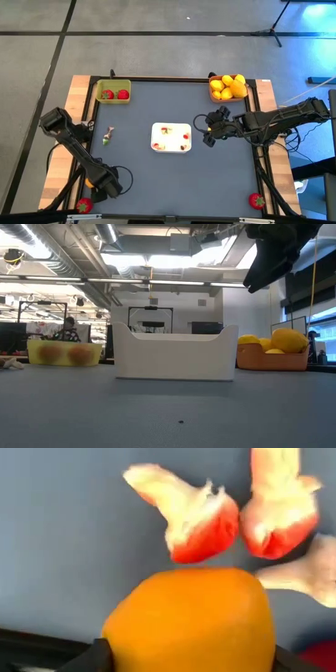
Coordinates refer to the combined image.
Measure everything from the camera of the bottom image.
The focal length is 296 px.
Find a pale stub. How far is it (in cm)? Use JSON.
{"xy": [319, 570], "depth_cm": 10.7}
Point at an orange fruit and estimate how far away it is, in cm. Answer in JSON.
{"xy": [187, 662], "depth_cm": 8.3}
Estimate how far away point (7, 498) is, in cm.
11.0
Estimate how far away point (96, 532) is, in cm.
11.9
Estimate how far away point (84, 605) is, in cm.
15.1
